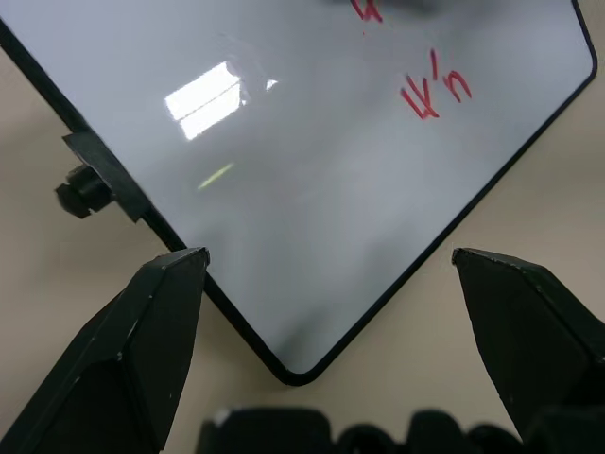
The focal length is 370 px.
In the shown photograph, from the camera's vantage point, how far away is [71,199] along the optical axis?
10.9cm

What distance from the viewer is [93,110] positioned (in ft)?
0.38

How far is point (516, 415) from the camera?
7.6 centimetres

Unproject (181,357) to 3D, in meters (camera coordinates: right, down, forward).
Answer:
(-0.026, 0.029, 0.082)

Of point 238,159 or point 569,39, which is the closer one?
point 238,159

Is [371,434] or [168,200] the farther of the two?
[168,200]

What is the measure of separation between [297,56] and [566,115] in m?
0.17

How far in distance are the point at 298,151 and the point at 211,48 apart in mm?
47

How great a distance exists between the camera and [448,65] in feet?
0.58

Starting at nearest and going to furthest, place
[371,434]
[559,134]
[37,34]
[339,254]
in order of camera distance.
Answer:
[371,434], [37,34], [339,254], [559,134]

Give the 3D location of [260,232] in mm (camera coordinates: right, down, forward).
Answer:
(-15, 1, 137)

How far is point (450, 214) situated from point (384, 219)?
3.8cm

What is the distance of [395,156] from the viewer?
6.42 inches

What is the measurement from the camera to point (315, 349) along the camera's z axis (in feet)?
0.48

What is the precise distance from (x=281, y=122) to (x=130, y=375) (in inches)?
4.15

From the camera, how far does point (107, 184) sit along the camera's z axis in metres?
0.11

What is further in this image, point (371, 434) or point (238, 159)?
point (238, 159)

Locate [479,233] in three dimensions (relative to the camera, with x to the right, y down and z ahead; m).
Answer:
(0.088, 0.002, 0.184)

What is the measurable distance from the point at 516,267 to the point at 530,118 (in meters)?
0.16

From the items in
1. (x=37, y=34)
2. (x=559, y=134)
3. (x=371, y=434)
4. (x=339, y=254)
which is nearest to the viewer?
(x=371, y=434)

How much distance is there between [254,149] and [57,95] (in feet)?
0.21

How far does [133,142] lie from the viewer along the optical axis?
4.72 inches

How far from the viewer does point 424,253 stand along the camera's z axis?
0.17 meters
